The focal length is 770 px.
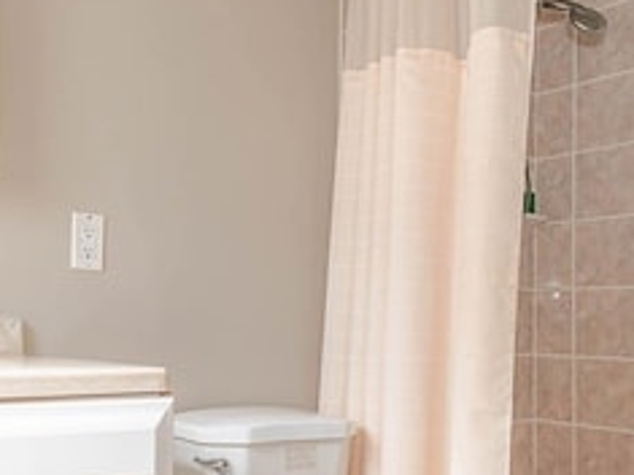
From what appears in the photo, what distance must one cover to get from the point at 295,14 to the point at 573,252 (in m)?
1.17

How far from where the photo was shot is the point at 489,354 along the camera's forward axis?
5.14 ft

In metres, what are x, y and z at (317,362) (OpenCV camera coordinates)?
(-0.01, 0.31, 1.87)

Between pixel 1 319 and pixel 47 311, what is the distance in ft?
0.32

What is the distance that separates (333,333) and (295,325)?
101 mm

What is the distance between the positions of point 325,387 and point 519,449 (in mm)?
1002

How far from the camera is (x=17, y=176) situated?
140 centimetres

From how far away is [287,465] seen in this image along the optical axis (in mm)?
1465

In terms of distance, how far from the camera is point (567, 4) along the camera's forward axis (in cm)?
244

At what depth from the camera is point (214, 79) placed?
1.73 metres

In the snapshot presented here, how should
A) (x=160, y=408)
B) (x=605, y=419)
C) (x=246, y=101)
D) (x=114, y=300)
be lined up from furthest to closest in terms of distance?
(x=605, y=419) → (x=246, y=101) → (x=114, y=300) → (x=160, y=408)

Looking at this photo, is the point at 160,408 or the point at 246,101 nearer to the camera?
the point at 160,408

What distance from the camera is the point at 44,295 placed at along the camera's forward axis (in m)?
1.40

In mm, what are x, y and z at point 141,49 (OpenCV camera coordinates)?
(-370, -380, 1611)

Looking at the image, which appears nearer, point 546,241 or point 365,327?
point 365,327

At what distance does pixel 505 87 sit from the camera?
1.63m

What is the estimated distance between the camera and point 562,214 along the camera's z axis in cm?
255

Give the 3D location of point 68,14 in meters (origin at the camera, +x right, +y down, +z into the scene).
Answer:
(-0.49, -0.43, 1.51)

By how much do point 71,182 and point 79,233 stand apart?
3.9 inches

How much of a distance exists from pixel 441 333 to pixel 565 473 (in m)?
1.03

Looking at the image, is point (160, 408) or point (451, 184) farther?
point (451, 184)

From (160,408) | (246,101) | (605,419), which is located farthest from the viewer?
(605,419)

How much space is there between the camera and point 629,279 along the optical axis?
2.37 metres
